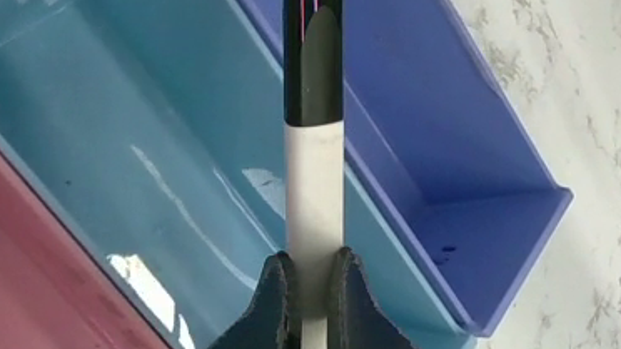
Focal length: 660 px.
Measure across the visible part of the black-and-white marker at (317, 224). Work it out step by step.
True size ≈ 1.2 cm
Edges: (287, 224), (343, 224)
Size in the image = 343 − 287 = 56 px
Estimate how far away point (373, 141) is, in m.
0.292
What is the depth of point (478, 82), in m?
0.243
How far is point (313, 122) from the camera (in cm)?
13.1
